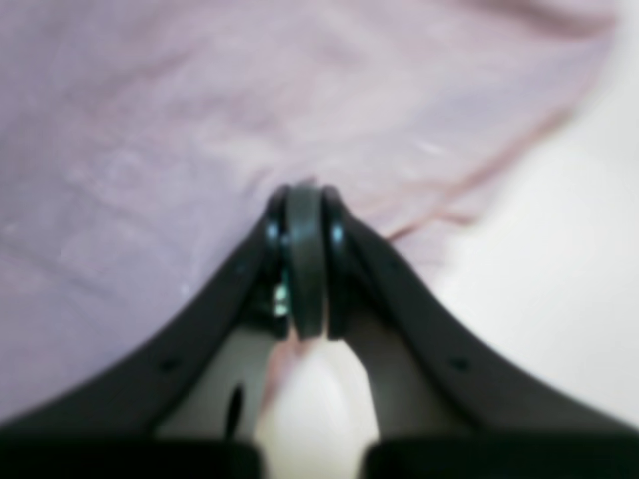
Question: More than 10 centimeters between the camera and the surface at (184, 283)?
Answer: Yes

